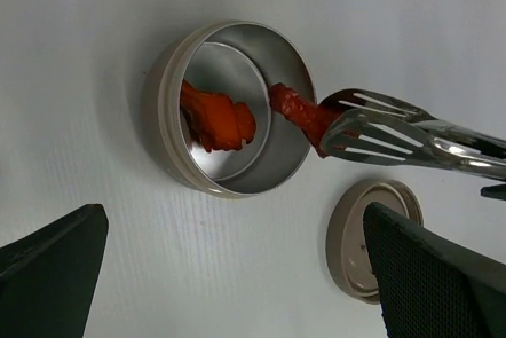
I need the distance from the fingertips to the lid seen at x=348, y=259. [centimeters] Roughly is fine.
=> about 28cm
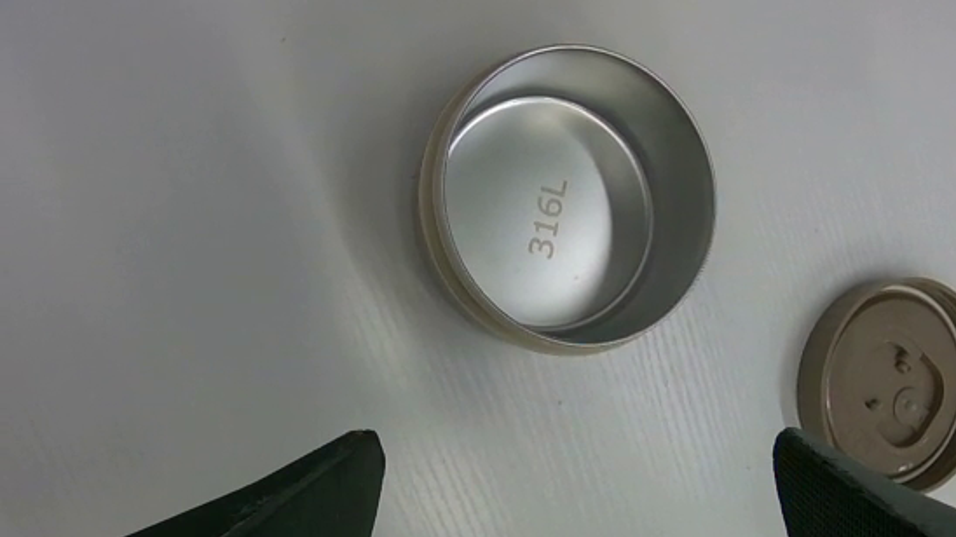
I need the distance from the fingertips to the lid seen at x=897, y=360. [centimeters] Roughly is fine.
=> about 28cm
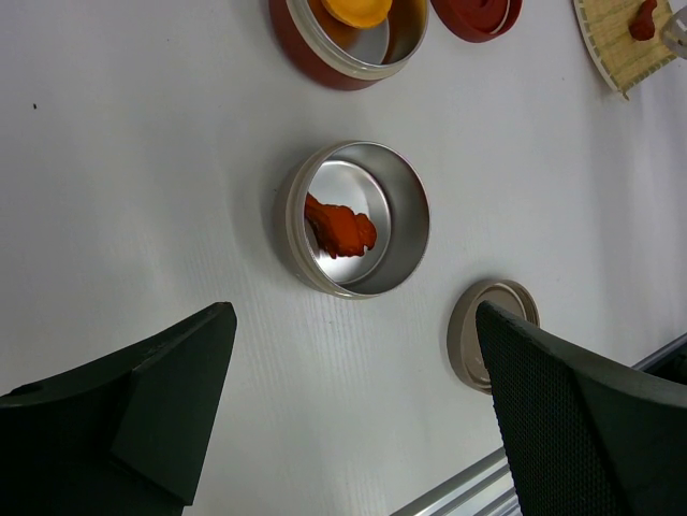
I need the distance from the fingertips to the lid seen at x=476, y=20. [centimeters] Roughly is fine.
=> about 38cm
